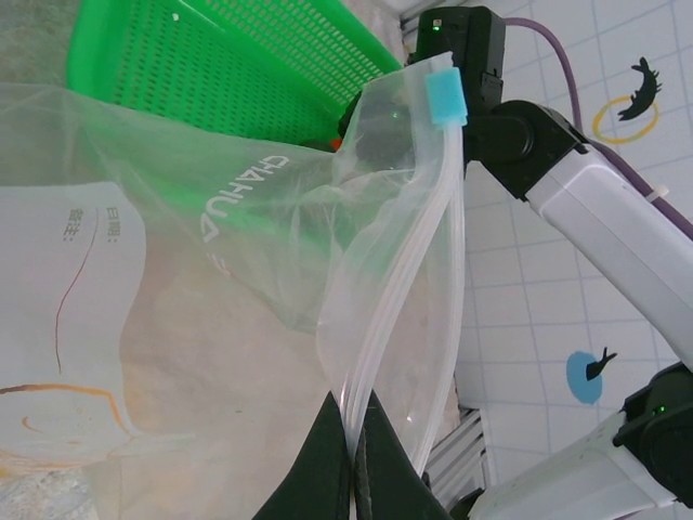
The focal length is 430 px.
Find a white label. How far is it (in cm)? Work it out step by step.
Location: (73, 251)
Endpoints: (73, 186), (73, 465)
Size in pixels = 465 - 186 = 279 px
Physical size ~ 19.2 cm
Depth = focal length * physical size / size in pixels = 430 * 19.2 / 279 = 29.6 cm
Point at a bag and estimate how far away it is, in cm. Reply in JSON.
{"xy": [200, 281], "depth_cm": 37.3}
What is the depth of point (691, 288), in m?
0.275
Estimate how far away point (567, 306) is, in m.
0.673
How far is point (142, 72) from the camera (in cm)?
35.2
